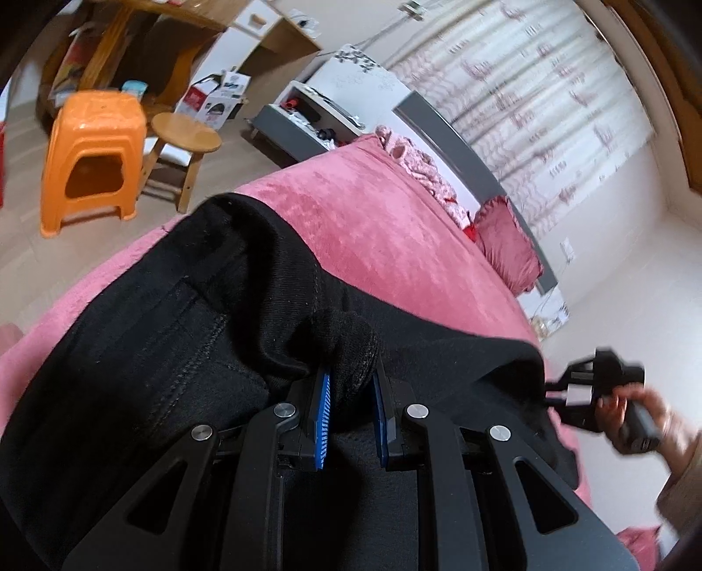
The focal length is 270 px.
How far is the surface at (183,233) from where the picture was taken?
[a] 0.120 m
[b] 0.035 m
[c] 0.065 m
[a]

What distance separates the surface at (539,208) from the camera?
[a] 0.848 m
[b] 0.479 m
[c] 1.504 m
[c]

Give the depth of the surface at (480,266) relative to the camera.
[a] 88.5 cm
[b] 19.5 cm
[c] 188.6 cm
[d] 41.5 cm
[a]

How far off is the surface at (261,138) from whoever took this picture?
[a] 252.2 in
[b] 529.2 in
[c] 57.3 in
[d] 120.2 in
[c]

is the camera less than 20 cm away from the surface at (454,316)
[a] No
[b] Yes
[a]

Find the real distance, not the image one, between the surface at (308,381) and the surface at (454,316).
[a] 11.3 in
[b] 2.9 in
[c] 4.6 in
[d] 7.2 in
[a]

